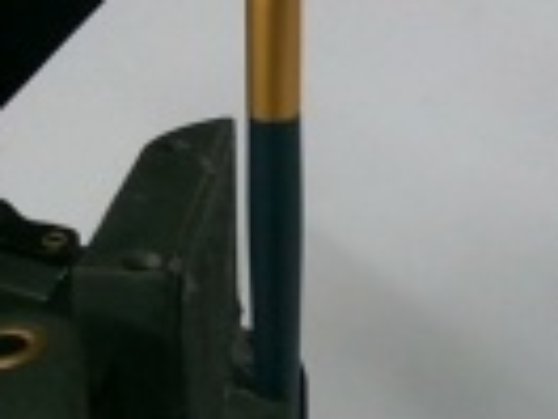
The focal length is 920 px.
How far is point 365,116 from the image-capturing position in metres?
0.355

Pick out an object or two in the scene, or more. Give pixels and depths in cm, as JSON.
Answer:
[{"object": "paintbrush", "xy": [272, 184], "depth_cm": 13.1}]

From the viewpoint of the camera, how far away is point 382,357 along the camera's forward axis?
11.40 inches

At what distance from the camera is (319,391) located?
0.297 m

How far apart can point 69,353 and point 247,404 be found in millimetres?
83

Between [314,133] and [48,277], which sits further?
[314,133]

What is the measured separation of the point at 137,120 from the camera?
1.455 ft

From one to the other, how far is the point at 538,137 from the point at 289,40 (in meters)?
0.197

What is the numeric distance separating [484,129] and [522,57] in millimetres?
33

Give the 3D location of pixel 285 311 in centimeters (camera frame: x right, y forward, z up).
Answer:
(0.1, 14.0, -1.5)

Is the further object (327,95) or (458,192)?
(327,95)

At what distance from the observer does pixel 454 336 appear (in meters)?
0.279

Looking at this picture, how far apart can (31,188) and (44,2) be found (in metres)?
0.522

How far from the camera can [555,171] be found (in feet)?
0.953

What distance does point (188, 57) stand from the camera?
44.9cm

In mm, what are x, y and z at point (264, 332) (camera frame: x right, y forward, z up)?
(-2, 142, -18)

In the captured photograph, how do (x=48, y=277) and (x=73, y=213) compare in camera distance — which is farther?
(x=73, y=213)

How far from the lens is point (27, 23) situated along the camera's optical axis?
92.6 centimetres
